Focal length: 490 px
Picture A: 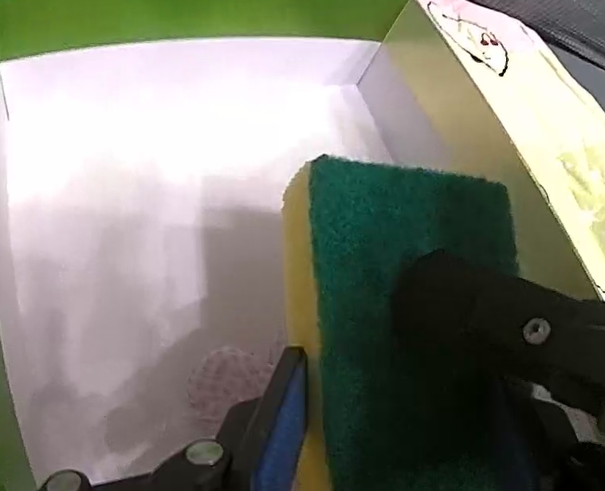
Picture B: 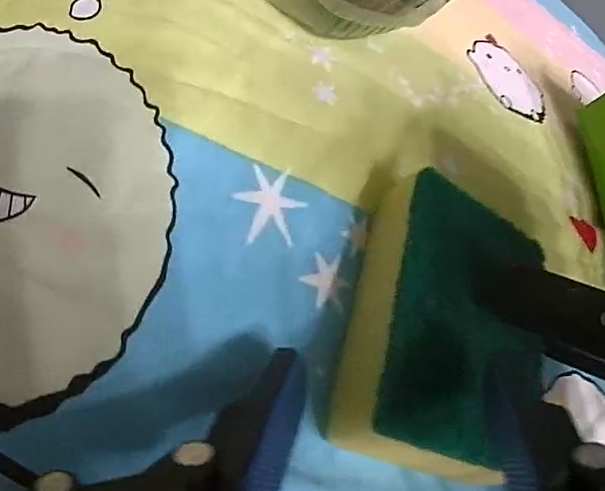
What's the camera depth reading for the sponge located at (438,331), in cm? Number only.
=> 13.0
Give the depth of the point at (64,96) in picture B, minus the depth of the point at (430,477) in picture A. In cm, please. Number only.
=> 3.0
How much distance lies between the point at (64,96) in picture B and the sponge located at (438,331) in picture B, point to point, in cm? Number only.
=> 13.2
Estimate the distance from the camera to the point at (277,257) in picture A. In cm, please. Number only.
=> 20.8
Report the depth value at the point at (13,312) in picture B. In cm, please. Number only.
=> 10.5
